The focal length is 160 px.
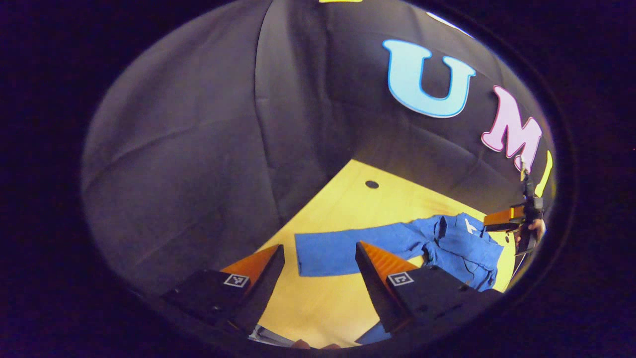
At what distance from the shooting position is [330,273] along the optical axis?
0.944ft

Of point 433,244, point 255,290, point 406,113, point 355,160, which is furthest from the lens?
point 355,160

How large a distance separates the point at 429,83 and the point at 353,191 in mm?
512

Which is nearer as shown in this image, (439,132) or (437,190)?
(439,132)

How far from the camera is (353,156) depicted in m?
0.66

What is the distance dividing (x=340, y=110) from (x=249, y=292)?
0.63 m

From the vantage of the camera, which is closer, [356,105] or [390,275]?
[390,275]

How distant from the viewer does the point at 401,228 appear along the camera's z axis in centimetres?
38.1

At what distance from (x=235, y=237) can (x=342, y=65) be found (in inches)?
35.62

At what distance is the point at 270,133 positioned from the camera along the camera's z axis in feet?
1.81

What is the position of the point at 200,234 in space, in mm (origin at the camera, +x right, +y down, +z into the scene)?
(-454, 231, 461)

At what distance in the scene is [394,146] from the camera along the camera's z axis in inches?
21.58

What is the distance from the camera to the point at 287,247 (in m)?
0.34

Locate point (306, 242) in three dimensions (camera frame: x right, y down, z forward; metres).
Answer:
(-0.027, 0.162, 0.354)

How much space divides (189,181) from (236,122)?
26.9 centimetres

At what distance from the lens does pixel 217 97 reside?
35.5 centimetres

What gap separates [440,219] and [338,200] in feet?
1.20

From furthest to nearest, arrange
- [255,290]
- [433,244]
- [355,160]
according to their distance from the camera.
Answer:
1. [355,160]
2. [433,244]
3. [255,290]

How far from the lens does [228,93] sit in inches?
14.69

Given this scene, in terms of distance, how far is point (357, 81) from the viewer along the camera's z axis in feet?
1.45

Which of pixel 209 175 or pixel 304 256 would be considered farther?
pixel 209 175

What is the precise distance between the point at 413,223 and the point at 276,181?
0.57 meters

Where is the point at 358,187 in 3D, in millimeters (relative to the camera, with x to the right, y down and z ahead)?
(144, 21, 556)
